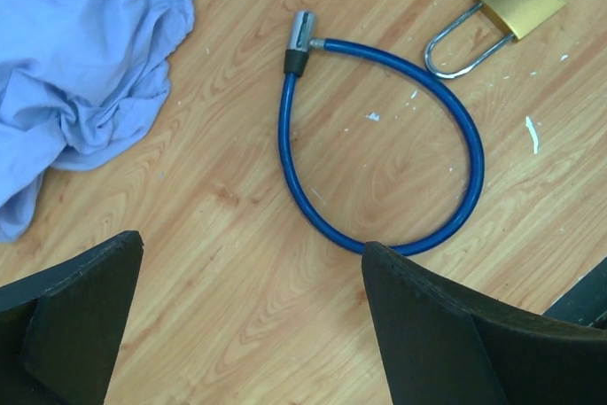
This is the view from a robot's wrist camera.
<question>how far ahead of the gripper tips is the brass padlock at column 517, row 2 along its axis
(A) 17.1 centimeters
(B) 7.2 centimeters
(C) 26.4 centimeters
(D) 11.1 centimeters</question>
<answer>C</answer>
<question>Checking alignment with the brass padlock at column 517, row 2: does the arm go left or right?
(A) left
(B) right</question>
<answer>B</answer>
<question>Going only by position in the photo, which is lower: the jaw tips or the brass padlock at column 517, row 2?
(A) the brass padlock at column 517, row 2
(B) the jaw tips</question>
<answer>B</answer>
